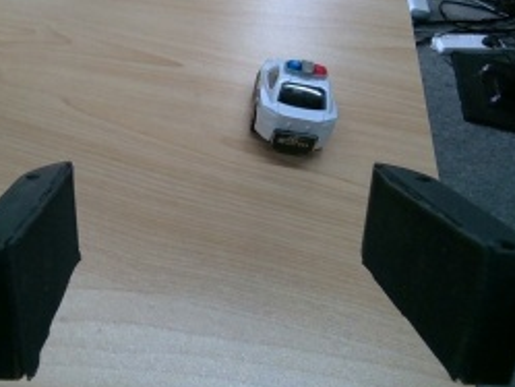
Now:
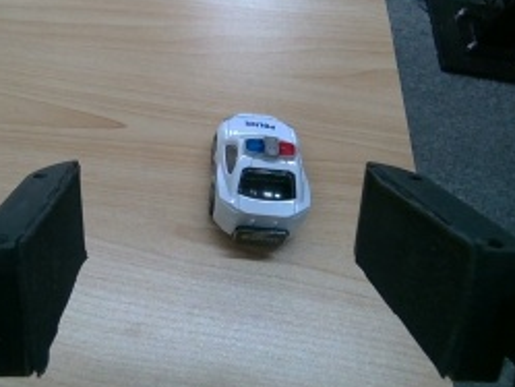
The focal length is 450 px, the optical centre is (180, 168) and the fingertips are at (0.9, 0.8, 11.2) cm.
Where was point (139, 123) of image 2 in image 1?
[194, 64]
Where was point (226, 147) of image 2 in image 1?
[268, 74]
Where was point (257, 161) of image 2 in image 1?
[294, 77]
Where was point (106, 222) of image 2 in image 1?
[164, 129]
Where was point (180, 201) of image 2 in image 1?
[226, 121]
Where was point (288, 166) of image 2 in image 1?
[320, 84]
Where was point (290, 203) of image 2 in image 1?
[321, 113]
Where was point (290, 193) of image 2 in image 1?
[321, 105]
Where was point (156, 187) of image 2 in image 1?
[206, 109]
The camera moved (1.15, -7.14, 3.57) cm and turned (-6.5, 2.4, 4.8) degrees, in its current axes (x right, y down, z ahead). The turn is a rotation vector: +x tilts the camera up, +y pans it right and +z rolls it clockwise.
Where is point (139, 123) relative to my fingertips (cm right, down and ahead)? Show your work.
Match in image 1: (194, 64)
Lens distortion: small
Corrected for the turn = (194, 64) rotated by (6.5, -2.4, -4.8) degrees = (164, 9)
Disparity in y = 9 − 123 = -114 px
Pixels from centre = 9 − 168 = -159 px
Depth = (focal length × move down − pixels from centre × move ahead) ÷ disparity = (450 × (-7.14) − (-159) × 3.57) ÷ (-114) = (-3213 − (-567.63)) ÷ (-114) = -2645.37 ÷ (-114) = 23.2 cm
Right of the camera = (x − centre x) × depth ÷ focal length = (139 − 180) × 23.2 ÷ 450 = -2.1 cm
Down from the camera = (y − centre y) × depth ÷ focal length = (123 − 168) × 23.2 ÷ 450 = -2.3 cm
Offset = (right, down, depth) − fingertips = (-2.1, -2.3, 23.2) − (0.9, 0.8, 11.2) = (-3.0, -3.1, 12.0) cm
Between the fingers? no
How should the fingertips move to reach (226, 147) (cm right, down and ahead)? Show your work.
Match in image 1: (268, 74)
Lens distortion: small
Corrected for the turn = (268, 74) rotated by (6.5, -2.4, -4.8) degrees = (241, 14)
Disparity in y = 14 − 147 = -133 px
Pixels from centre = 14 − 168 = -154 px
Depth = (focal length × move down − pixels from centre × move ahead) ÷ disparity = (450 × (-7.14) − (-154) × 3.57) ÷ (-133) = (-3213 − (-549.78)) ÷ (-133) = -2663.22 ÷ (-133) = 20.0 cm
Right of the camera = (x − centre x) × depth ÷ focal length = (226 − 180) × 20.0 ÷ 450 = 2.0 cm
Down from the camera = (y − centre y) × depth ÷ focal length = (147 − 168) × 20.0 ÷ 450 = -0.9 cm
Offset = (right, down, depth) − fingertips = (2.0, -0.9, 20.0) − (0.9, 0.8, 11.2) = (1.1, -1.7, 8.8) cm
Between the fingers? no
